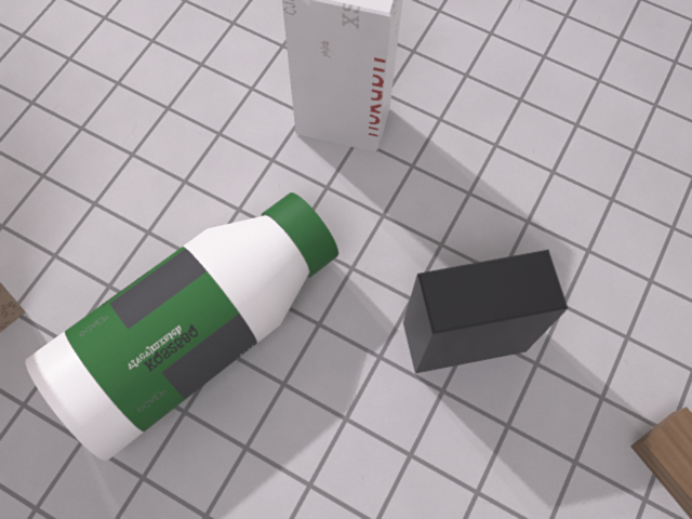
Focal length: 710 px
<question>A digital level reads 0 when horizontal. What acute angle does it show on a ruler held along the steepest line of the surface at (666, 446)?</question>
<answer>0 degrees</answer>
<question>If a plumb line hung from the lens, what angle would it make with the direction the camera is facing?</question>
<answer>22 degrees</answer>
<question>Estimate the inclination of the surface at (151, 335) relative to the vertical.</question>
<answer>77 degrees</answer>
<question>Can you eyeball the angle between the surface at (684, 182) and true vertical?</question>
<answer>90 degrees</answer>
